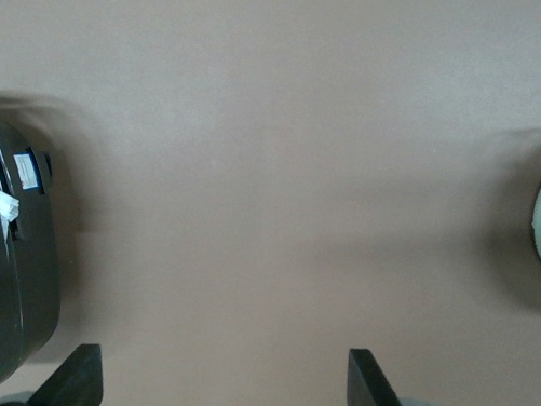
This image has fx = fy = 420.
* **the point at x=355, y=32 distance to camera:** 57.5 cm.
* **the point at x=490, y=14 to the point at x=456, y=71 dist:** 8.3 cm.
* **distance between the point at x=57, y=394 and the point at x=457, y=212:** 59.6 cm.
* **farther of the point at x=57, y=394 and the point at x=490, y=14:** The point at x=490, y=14.
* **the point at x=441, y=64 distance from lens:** 58.2 cm.
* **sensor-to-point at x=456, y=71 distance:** 58.3 cm.
